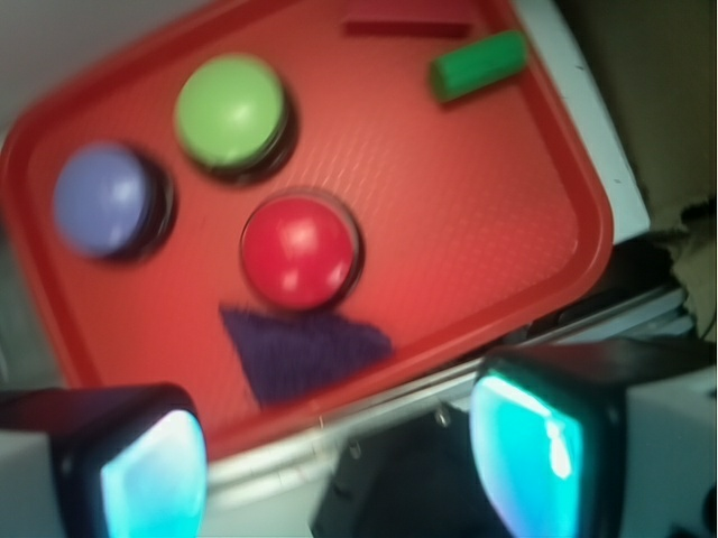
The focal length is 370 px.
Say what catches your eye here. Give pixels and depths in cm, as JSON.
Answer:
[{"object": "dark blue cloth", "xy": [301, 351], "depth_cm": 25.3}, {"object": "flat red block", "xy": [406, 18], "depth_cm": 25.6}, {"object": "blue-lavender button", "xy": [104, 201], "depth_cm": 24.8}, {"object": "green button", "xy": [230, 110], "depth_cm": 24.1}, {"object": "red button", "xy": [297, 250], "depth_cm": 23.6}, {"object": "red tray", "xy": [494, 224], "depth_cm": 26.3}]

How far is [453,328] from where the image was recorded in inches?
10.20

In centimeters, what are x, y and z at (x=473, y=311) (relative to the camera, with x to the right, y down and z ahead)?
(9.5, 2.6, 26.2)

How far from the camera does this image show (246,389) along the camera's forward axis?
26.9 cm

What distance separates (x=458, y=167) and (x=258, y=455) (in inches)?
9.88

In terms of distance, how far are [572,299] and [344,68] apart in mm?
233

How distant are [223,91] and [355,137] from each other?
0.095 m

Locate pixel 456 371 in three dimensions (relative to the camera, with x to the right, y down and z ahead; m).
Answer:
(0.080, 0.067, 0.254)

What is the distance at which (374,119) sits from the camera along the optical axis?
26.9 centimetres

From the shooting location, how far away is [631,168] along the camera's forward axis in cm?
26.3

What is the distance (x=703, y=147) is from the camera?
0.682 feet

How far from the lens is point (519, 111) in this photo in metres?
0.265

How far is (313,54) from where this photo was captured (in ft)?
0.894

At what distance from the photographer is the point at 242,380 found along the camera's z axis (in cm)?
26.9

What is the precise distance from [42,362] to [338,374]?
0.239 metres
